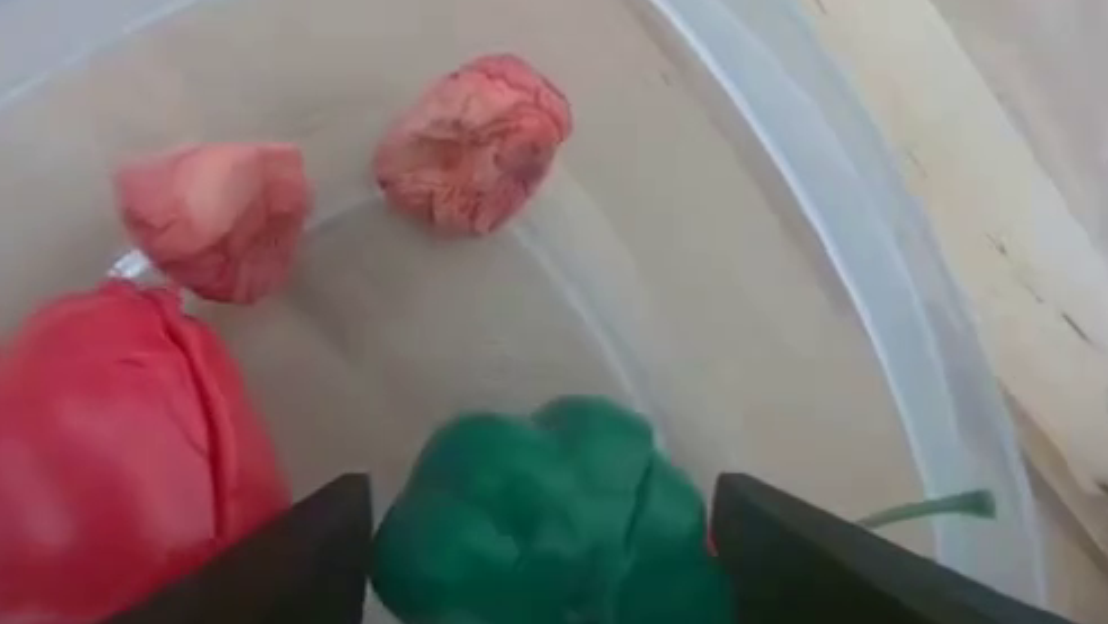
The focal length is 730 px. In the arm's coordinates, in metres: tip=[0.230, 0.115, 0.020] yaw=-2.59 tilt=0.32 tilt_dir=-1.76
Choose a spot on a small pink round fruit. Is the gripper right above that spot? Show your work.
Small pink round fruit: at (469, 145)
Where the gripper would land: (553, 495)
Offset right in the image ≈ -0.012 m
Offset up in the image ≈ 0.051 m
Image right, in the arm's axes = (cos(yaw), sin(yaw)) = (cos(-2.59), sin(-2.59)) = (-0.852, -0.524)
Image up, in the arm's axes = (-sin(yaw), cos(yaw)) = (0.524, -0.852)
Move = offset right × image right + offset up × image up = -0.012 × (-0.852, -0.524) + 0.051 × (0.524, -0.852) = (0.037, -0.037) m
New position = tip + move = (0.230, 0.115) + (0.037, -0.037) = (0.267, 0.078) m
Length of the move = √(0.037² + (-0.037)²) = 0.052 m
Lined up (within 0.02 m)? 0.052 ≥ 0.02, so no
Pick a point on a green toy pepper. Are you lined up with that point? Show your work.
Green toy pepper: at (548, 577)
Where the gripper would land: (553, 495)
Offset right in the image ≈ -0.004 m
Offset up in the image ≈ -0.010 m
Image right, in the arm's axes = (cos(yaw), sin(yaw)) = (cos(-2.59), sin(-2.59)) = (-0.852, -0.524)
Image up, in the arm's axes = (-sin(yaw), cos(yaw)) = (0.524, -0.852)
Move = offset right × image right + offset up × image up = -0.004 × (-0.852, -0.524) + (-0.010) × (0.524, -0.852) = (-0.002, 0.011) m
New position = tip + move = (0.230, 0.115) + (-0.002, 0.011) = (0.228, 0.126) m
Length of the move = √((-0.002)² + 0.011²) = 0.011 m
Lined up (within 0.02 m)? 0.011 < 0.02, so yes
